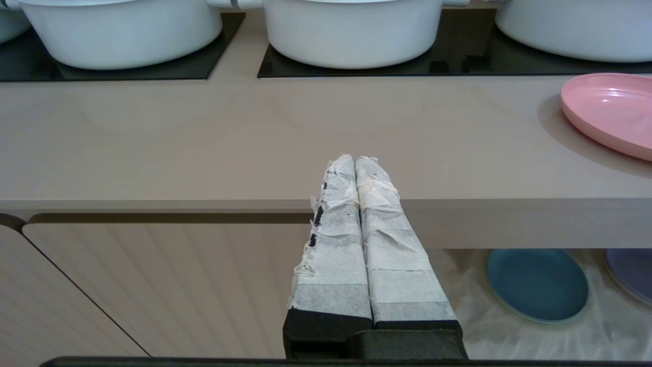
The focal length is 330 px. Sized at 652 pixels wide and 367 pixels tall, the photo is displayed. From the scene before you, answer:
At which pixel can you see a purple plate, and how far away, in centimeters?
(632, 275), 63.0 centimeters

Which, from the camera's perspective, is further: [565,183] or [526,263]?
[526,263]

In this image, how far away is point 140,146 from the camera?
0.37 meters

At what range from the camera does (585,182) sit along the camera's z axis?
0.32 meters

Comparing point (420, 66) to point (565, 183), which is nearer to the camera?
point (565, 183)

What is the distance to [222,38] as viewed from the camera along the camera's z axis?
0.56 meters

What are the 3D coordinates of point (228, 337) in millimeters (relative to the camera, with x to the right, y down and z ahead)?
(-149, 227, 500)

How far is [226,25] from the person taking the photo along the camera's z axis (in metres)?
0.59

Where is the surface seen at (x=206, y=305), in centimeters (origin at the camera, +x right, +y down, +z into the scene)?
(-15.9, 15.4, 43.4)

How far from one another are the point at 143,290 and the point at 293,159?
257 mm

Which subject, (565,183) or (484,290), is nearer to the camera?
(565,183)

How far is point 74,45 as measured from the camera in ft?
1.49

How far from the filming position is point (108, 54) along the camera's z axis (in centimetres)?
46.1

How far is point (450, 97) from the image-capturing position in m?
0.42

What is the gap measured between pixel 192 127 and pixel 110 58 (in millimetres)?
201

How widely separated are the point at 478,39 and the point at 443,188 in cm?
35.4

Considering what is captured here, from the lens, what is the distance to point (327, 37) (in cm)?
43.7

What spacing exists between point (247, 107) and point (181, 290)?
0.24 m
